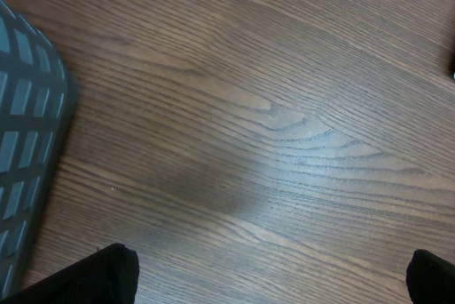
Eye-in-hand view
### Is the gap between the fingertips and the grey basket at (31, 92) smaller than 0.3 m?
Yes

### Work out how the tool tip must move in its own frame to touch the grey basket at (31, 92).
Left by 0.154 m / up by 0.031 m / forward by 0.114 m

